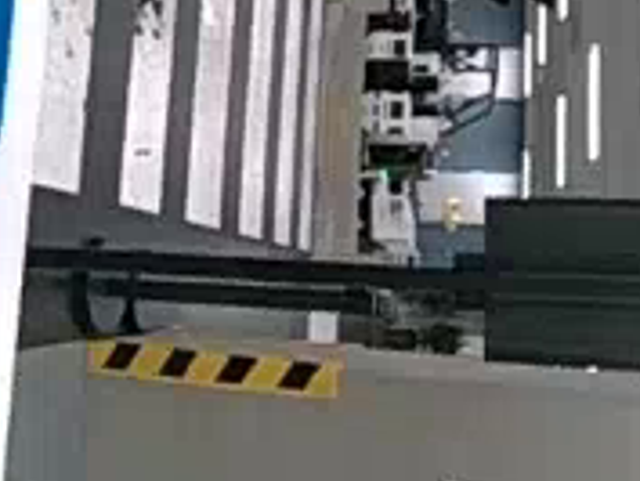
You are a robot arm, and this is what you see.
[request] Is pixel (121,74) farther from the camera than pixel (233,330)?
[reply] no
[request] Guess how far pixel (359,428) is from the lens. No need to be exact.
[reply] approx. 2.4 m
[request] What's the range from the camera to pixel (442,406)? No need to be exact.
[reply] approx. 2.3 m
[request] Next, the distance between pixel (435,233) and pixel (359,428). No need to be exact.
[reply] approx. 6.6 m
